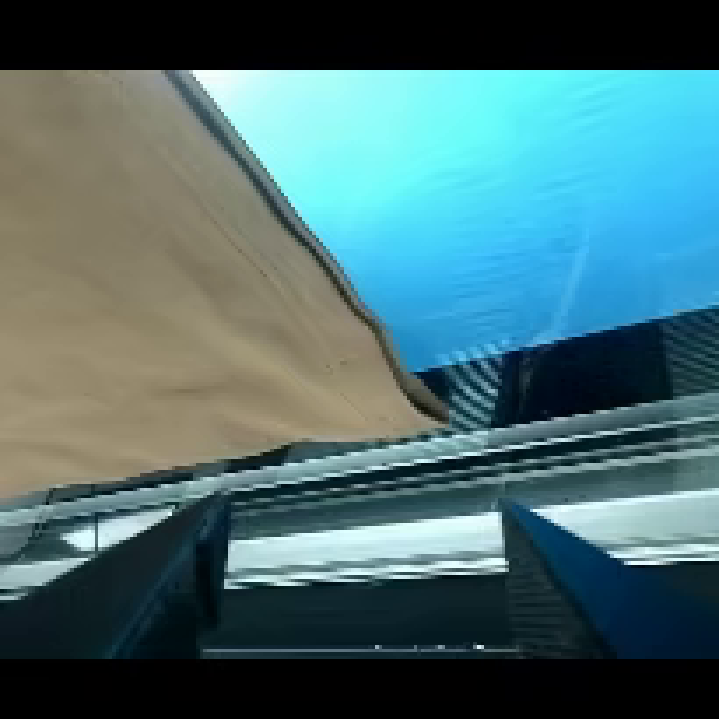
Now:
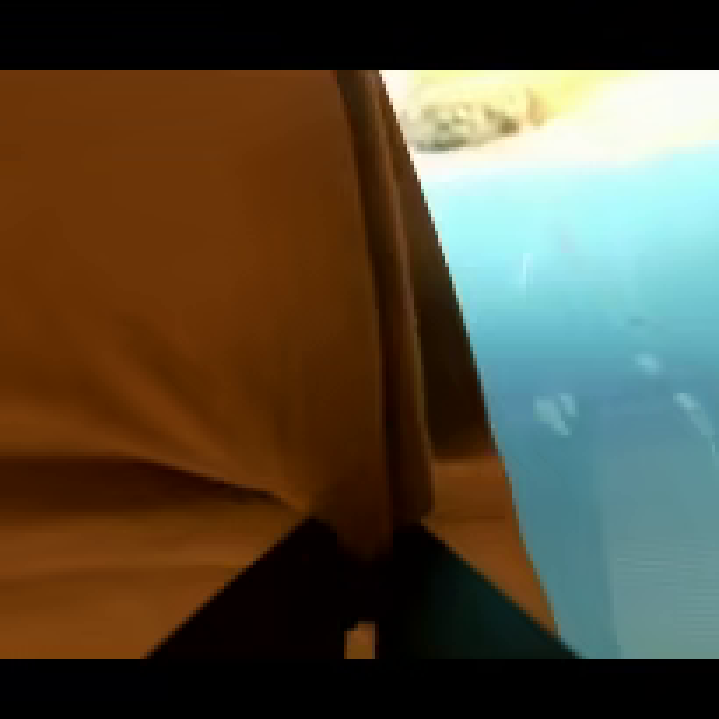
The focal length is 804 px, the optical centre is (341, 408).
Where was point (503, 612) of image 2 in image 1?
on the gripper
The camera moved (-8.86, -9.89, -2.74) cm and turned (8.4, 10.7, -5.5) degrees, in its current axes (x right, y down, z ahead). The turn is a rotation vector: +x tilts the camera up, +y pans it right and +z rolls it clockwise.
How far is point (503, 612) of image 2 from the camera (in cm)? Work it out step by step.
Same point in image 1: it moves with the camera, so can't triangulate
Depth ~ 11.3 cm
